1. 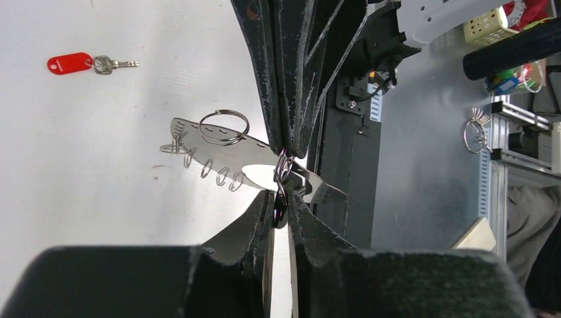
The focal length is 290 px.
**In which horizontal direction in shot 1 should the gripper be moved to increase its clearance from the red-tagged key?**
right

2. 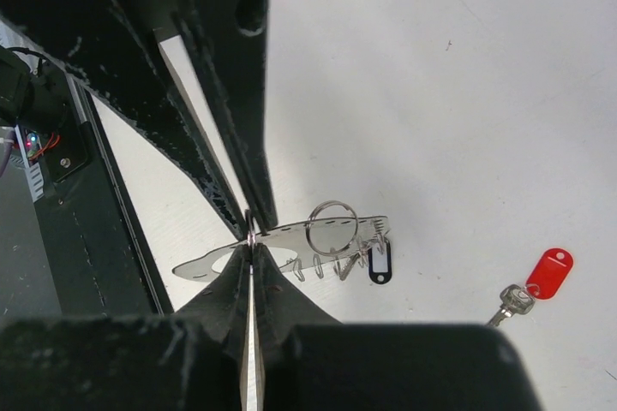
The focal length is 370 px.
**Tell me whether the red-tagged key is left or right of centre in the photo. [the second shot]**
right

